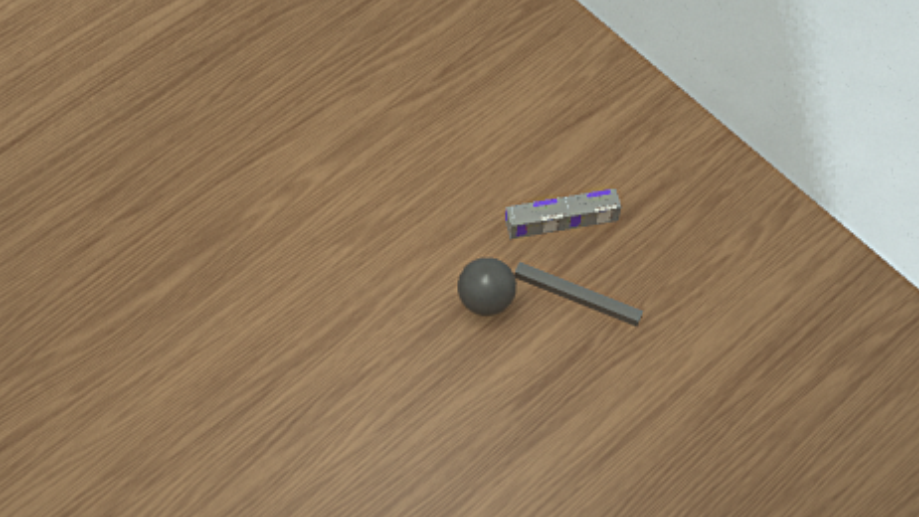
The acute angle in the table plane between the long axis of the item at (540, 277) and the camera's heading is 65°.
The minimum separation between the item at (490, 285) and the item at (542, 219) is 4.2 cm.
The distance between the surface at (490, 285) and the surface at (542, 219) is 10.3 cm.
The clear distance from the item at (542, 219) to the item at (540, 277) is 3.2 cm.
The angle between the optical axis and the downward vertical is 28°.
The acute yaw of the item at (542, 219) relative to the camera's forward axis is 79°.
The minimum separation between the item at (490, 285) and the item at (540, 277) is 1.1 cm.
